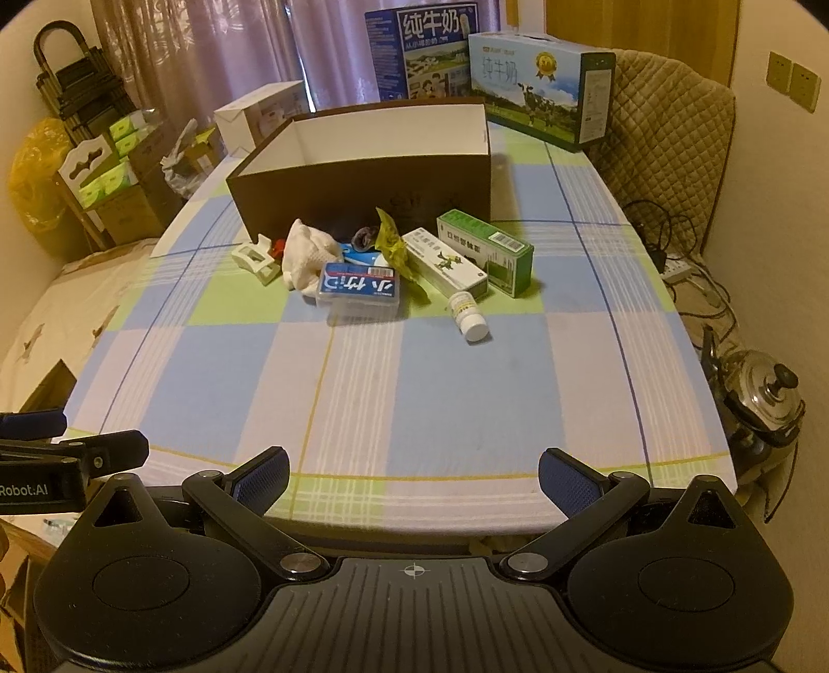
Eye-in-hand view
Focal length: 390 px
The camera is 298 mm above the table.
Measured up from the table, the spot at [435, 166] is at 104 mm.
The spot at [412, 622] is 241 mm above the table.
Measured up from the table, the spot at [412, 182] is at 84 mm.
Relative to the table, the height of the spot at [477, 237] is 51 mm.
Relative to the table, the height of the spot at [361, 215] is 40 mm.
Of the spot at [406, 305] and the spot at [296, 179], the spot at [296, 179] is higher.
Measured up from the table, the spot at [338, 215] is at 43 mm.
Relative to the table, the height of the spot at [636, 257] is 0 mm.
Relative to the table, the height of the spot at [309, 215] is 46 mm.
